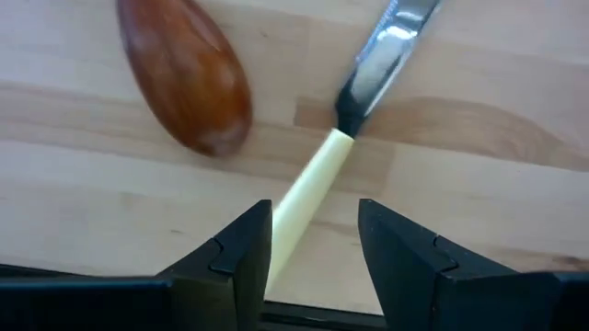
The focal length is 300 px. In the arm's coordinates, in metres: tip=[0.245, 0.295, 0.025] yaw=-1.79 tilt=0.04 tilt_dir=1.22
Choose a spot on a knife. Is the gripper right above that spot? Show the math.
Knife: at (345, 130)
Where the gripper would land: (319, 187)
Error right in the picture ≈ 0.010 m
Error up in the picture ≈ 0.025 m
Picture right, in the arm's axes = (cos(yaw), sin(yaw)) = (cos(-1.79), sin(-1.79)) = (-0.217, -0.976)
Picture up, in the arm's axes = (-sin(yaw), cos(yaw)) = (0.976, -0.217)
Move = error right × picture right + error up × picture up = 0.010 × (-0.217, -0.976) + 0.025 × (0.976, -0.217) = (0.022, -0.015) m
Goal = tip + move = (0.245, 0.295) + (0.022, -0.015) = (0.267, 0.280) m
Length of the move = √(0.022² + (-0.015)²) = 0.027 m
Lined up (within 0.02 m)? 0.027 ≥ 0.02, so no
